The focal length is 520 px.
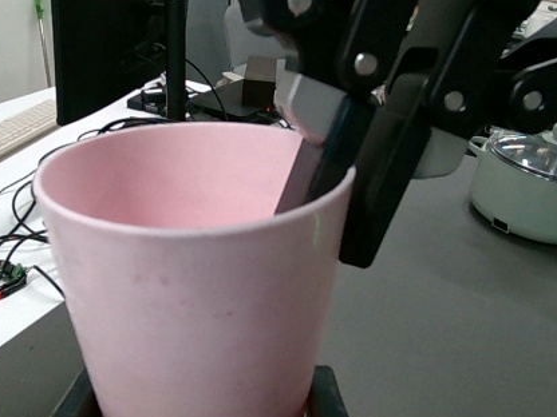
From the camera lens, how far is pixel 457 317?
770 mm

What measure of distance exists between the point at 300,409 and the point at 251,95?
1198 mm

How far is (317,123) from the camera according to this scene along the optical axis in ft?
0.387

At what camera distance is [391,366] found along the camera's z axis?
0.672 m

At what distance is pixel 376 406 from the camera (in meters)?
0.613

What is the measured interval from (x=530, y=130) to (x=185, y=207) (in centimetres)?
9.4

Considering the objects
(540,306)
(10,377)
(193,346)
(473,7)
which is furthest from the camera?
(540,306)

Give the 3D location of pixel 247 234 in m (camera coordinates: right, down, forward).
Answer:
(-0.006, 0.005, 0.089)

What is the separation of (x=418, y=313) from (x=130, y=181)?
692 mm

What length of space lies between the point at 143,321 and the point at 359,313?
0.684m

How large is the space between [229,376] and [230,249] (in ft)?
0.105

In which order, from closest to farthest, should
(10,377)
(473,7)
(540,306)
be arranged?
1. (473,7)
2. (10,377)
3. (540,306)

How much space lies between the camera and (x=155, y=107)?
1314mm

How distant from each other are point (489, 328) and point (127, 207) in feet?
2.384

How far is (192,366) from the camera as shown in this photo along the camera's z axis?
0.332ft

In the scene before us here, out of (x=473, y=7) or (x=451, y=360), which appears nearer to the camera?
(x=473, y=7)

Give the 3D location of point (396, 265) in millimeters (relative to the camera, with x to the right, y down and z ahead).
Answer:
(193, 94, 866)

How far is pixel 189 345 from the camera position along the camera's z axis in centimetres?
9.8

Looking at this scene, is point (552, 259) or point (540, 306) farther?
point (552, 259)

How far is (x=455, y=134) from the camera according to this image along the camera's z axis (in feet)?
0.423

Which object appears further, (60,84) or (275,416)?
(60,84)

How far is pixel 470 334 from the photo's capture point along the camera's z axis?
0.742 meters

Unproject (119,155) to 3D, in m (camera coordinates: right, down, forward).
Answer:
(-0.043, -0.014, 0.137)
